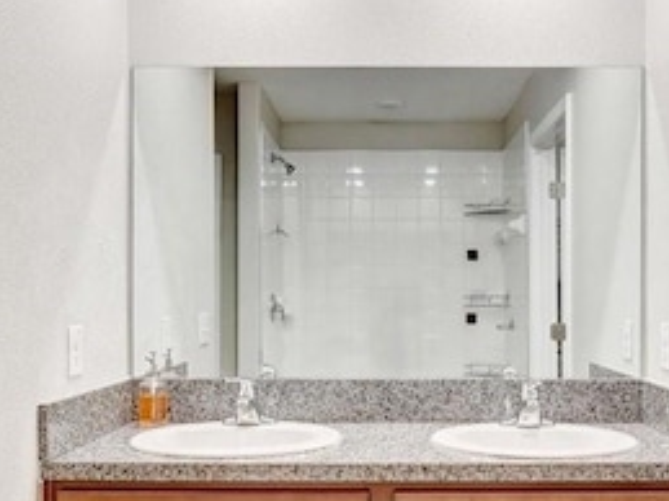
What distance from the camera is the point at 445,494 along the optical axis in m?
1.89

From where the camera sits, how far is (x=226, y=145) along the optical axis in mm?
2519

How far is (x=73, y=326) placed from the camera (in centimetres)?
208

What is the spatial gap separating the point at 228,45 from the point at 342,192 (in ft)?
1.68

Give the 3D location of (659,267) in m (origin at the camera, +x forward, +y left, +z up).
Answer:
(2.24, -0.84, -0.04)

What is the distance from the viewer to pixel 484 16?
244cm

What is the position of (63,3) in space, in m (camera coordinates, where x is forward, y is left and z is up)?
(2.05, 0.61, 0.55)

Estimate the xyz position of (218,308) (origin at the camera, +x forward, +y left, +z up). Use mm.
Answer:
(2511, 324, -166)

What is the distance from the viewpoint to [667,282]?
7.13 feet

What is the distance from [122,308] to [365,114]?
850mm

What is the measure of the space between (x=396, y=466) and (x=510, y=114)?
108 cm

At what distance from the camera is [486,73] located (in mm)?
2430

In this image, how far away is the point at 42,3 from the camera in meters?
1.93

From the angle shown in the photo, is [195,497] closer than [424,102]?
Yes

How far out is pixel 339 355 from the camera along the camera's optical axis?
96.9 inches

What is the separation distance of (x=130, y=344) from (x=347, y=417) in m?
0.63

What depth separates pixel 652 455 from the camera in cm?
191

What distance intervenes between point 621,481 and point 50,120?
1467 millimetres

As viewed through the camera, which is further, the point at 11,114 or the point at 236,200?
the point at 236,200

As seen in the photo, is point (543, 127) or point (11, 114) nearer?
point (11, 114)
